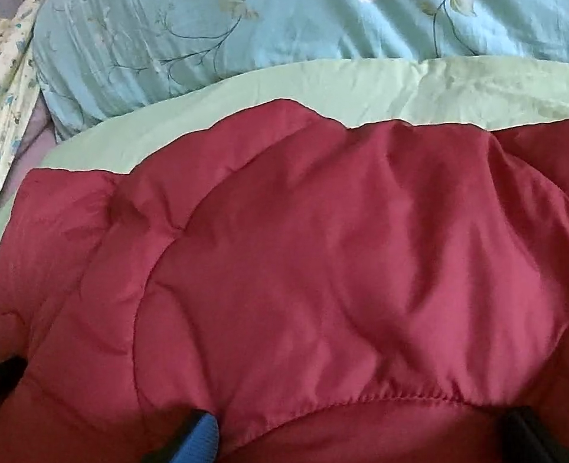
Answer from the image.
From the camera's viewpoint, is the spot at (475, 15) closer in than the spot at (308, 385)? True or false?

False.

Please report the distance between the lens and the spot at (200, 175). Use a full sentence.

From the viewpoint of this photo, the spot at (200, 175) is 16.2 cm away.

what is distance of the spot at (236, 99) to the camera
Use a full sentence.

The distance from the camera to the spot at (236, 99) comes out to 47.1 cm.

Of the spot at (408, 341) and the spot at (119, 349), which sits deeper in the scene? Use a full sentence.

Between the spot at (119, 349) and the spot at (408, 341), the one that lies farther from the camera is the spot at (119, 349).

Estimate the distance between the camera and the spot at (298, 404). Use a full sentence.

The distance between the lens and the spot at (298, 404) is 10.0 cm.

